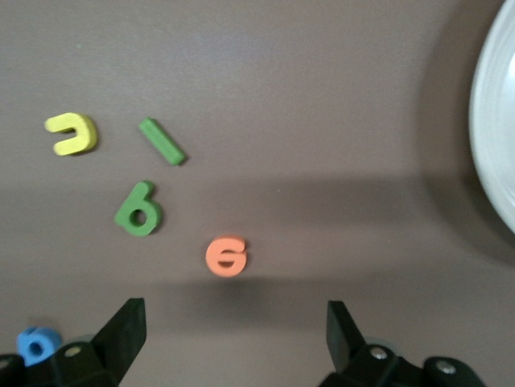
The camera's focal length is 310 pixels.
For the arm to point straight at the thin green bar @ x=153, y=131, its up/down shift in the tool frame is 9.4 centimetres up.
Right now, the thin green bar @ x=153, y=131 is 11.2 centimetres from the gripper tips.
